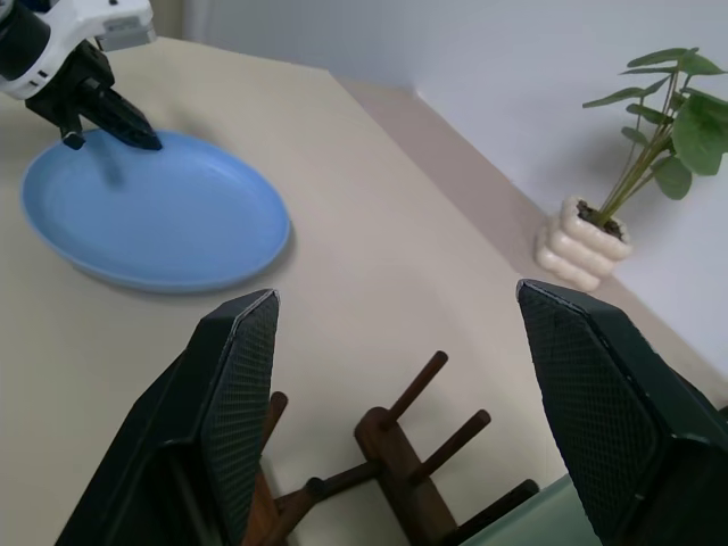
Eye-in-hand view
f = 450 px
> Checking: how far is the point at x=69, y=221 from my camera right now?
About 32.2 cm.
> How far would I have to move to get from the point at x=261, y=523 to the point at x=84, y=178 in a straight line?
It's about 29.9 cm.
> Which is the more faraway one, the point at x=84, y=178 or the point at x=261, y=523?
That would be the point at x=84, y=178.
> How much more distant from the viewpoint is the point at x=493, y=265 than the point at x=620, y=461?
Depth difference is 45.9 cm.
> How far do you reckon the point at x=620, y=461 is from the point at x=535, y=319?
Straight line: 3.6 cm.
> I'd like the distance from the camera to the point at x=250, y=282.
Maybe 35.5 cm.
